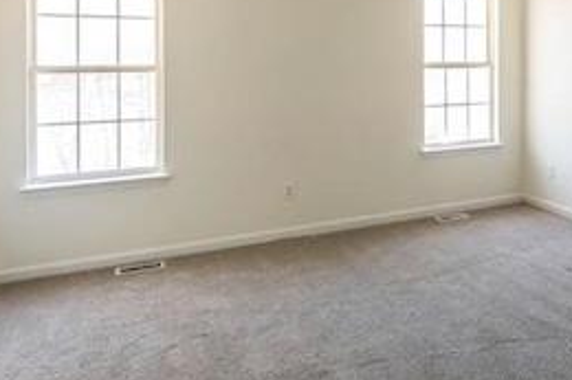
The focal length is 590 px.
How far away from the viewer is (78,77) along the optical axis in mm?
4367

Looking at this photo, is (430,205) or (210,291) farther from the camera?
(430,205)

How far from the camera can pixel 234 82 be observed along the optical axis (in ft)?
14.9

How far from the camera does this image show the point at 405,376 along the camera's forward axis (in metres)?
2.82

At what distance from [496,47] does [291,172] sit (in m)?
2.27

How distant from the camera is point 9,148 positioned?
13.9 ft

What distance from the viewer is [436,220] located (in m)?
5.07

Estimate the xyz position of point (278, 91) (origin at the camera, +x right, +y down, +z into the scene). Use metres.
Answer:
(-0.04, -0.79, 4.64)

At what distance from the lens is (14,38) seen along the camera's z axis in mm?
4086

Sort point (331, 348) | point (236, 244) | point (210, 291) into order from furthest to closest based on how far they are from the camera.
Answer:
point (236, 244), point (210, 291), point (331, 348)

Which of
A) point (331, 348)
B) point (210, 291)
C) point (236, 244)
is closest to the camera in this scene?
point (331, 348)

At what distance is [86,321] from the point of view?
369 cm

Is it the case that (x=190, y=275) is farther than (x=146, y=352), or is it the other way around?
(x=190, y=275)

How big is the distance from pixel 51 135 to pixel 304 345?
236 centimetres

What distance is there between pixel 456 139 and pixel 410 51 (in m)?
0.99

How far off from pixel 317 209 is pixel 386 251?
748mm

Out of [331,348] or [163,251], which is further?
[163,251]

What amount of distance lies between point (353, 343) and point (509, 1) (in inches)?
143

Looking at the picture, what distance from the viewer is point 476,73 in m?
5.27

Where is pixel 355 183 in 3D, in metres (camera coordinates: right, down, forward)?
(0.60, -0.07, 4.99)

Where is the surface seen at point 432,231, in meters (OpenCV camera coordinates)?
(1.21, 0.33, 4.80)

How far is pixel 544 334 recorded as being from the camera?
306 cm

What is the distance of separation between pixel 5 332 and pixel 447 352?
2.32 m
